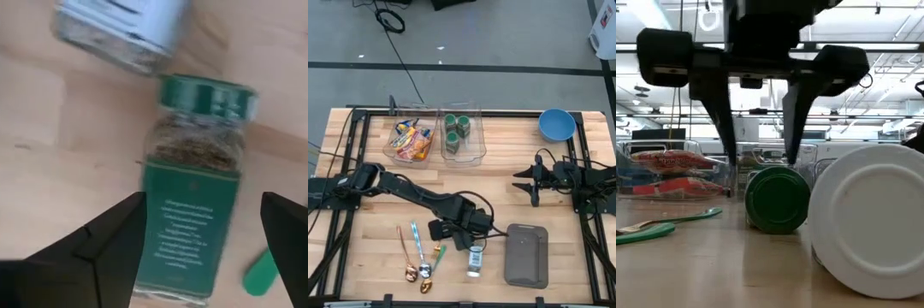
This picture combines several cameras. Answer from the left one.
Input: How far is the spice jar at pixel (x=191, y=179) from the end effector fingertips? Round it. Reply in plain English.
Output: 1 cm.
